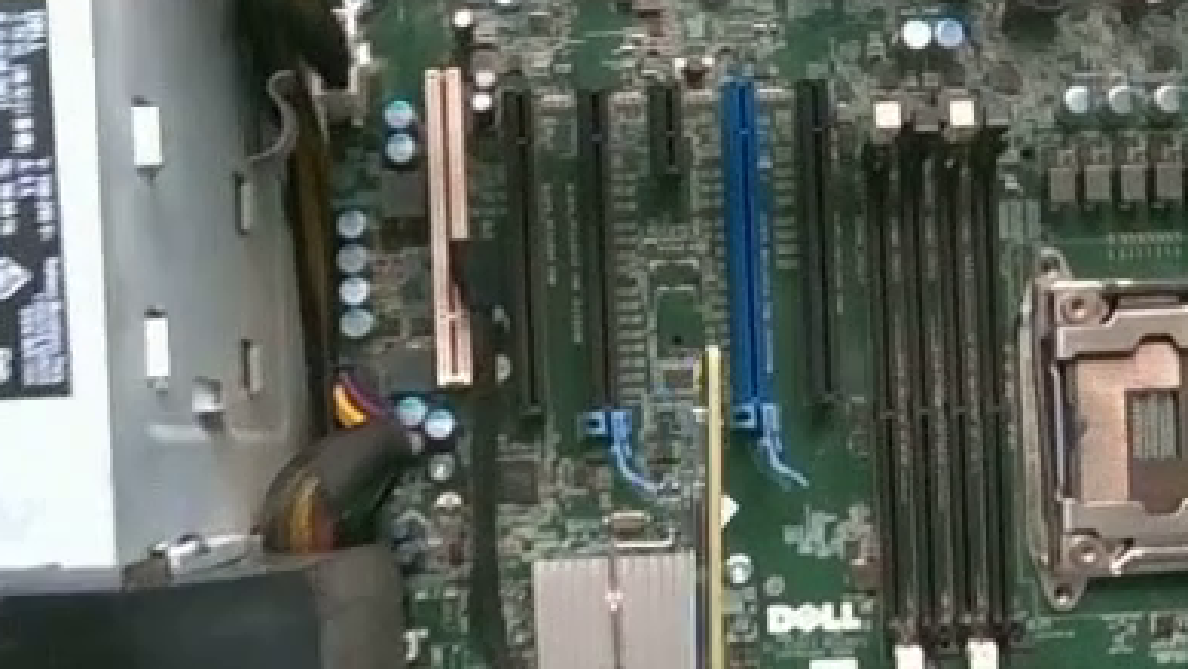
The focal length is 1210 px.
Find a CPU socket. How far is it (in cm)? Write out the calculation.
Pixel: (1158, 374)
Endpoints: (1149, 283), (1162, 573)
Apparent span = sqrt((1162 - 1149)^2 + (573 - 283)^2) = 290 px
Actual span ≈ 8.3 cm
Depth = focal length * actual span / apparent span = 1210 * 8.3 / 290 = 34.6 cm
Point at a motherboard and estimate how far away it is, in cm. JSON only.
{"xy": [1082, 481], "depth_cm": 34.3}
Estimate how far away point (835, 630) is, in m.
0.345
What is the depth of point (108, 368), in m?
0.196
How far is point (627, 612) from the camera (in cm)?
33.4
